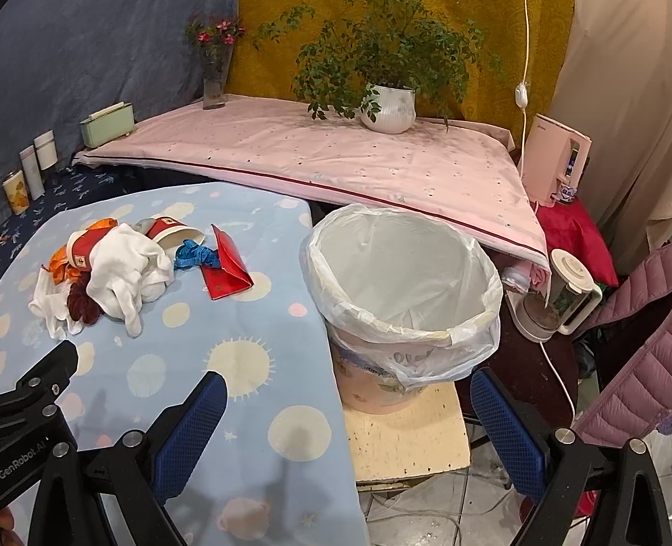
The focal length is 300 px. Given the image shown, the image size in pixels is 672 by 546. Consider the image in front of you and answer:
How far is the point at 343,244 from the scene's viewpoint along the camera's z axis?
1.479 ft

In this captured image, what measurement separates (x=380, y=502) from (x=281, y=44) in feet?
5.385

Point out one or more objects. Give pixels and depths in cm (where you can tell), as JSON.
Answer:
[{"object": "pink jacket", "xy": [660, 333]}, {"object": "bin", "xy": [407, 280], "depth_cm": 51.7}, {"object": "kettle", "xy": [560, 299], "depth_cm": 59.2}]

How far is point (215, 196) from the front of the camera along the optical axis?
0.507m

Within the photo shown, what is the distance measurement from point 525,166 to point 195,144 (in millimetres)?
844

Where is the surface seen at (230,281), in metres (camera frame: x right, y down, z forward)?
(-0.123, 0.009, 0.336)

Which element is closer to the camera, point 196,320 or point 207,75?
point 196,320

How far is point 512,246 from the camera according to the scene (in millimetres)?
410

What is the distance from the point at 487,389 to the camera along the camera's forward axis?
90mm

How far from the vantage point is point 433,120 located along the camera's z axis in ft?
3.035

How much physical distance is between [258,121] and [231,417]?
838 mm

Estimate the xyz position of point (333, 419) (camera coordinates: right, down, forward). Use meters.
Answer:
(-0.003, 0.121, 0.229)

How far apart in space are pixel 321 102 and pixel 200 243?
0.517 m

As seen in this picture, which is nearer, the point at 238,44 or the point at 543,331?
the point at 543,331

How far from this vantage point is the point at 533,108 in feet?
2.244

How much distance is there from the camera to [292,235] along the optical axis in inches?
16.58

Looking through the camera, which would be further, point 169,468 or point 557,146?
point 557,146

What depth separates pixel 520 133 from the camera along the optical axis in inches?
30.21
